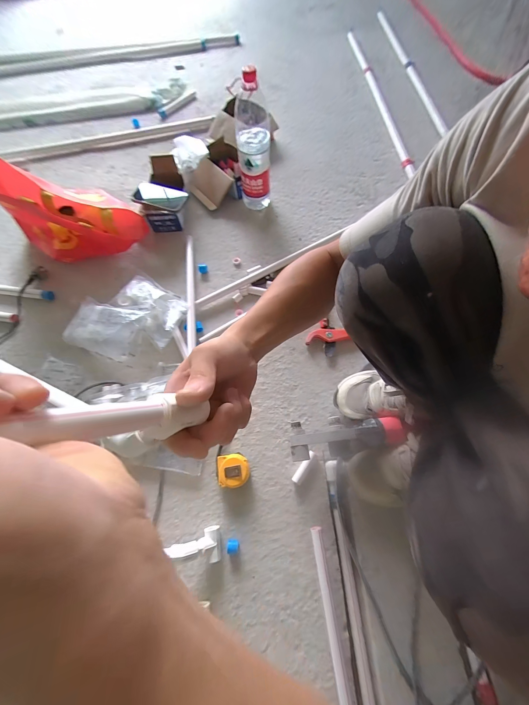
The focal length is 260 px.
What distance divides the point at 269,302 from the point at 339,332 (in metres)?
0.359

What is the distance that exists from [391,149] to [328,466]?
1.106 m

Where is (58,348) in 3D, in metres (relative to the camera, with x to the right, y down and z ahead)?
(-0.546, -0.010, 0.698)

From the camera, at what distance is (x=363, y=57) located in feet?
3.783

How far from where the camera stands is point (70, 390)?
641 millimetres

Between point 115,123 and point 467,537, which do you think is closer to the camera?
point 467,537

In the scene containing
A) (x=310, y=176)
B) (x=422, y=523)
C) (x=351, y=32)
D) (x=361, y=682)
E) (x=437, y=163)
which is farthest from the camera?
(x=351, y=32)

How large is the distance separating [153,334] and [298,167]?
78.4 cm

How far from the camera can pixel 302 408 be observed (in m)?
0.614

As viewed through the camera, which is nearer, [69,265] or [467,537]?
[467,537]

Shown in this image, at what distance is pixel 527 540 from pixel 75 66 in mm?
2279

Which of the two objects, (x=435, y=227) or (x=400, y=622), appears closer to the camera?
(x=435, y=227)

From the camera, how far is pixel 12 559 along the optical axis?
65mm

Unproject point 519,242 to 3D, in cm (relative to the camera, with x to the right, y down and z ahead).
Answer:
(18.2, -7.9, 18.8)

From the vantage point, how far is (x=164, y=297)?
70.0 cm

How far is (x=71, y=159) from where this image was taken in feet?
3.355

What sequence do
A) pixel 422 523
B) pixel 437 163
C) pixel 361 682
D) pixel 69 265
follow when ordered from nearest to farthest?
pixel 422 523 < pixel 437 163 < pixel 361 682 < pixel 69 265

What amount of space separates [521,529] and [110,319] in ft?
2.403

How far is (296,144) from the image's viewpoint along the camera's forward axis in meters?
1.012

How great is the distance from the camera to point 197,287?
755 millimetres

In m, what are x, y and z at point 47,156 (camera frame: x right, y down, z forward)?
(-0.848, -0.764, 1.028)

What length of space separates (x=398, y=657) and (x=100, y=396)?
750 mm

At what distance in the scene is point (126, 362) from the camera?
0.638 m
